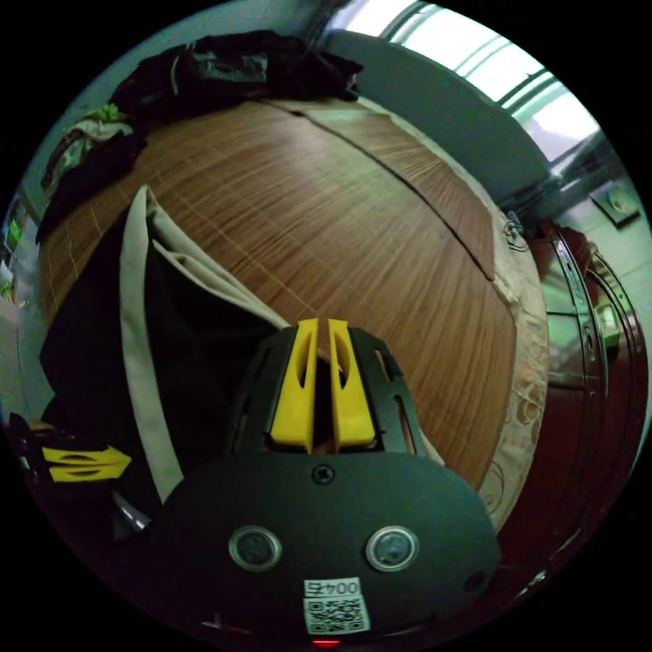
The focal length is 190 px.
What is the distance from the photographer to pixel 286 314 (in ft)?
0.658

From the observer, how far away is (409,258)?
0.287 metres

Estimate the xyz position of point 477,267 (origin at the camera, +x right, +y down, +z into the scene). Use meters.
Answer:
(0.381, -0.162, 0.380)

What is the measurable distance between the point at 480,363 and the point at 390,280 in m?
0.263

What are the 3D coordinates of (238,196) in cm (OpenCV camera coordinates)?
(-12.8, -19.1, 21.1)

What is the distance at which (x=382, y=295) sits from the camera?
9.82 inches

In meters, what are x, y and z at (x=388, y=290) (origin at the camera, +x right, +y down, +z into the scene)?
(0.084, -0.057, 0.255)

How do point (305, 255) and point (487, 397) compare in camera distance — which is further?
point (487, 397)

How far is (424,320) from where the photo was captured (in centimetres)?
26.9

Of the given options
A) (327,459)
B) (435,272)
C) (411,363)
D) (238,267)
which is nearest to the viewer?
(327,459)

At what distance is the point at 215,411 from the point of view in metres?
0.139

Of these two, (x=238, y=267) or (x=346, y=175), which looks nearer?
(x=238, y=267)

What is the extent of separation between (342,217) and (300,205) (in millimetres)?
66

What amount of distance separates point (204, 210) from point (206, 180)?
0.072 meters

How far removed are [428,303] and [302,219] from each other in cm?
23.3

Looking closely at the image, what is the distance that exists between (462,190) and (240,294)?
88.3cm

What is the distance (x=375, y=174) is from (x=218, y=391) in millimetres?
470

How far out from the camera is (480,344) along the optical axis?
1.040 ft

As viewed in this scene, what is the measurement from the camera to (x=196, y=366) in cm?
14.2

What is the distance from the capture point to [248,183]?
220 millimetres

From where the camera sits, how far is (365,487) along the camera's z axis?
41 mm

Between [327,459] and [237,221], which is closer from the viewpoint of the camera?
[327,459]

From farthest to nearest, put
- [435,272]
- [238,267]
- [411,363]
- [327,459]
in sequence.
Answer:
1. [435,272]
2. [411,363]
3. [238,267]
4. [327,459]
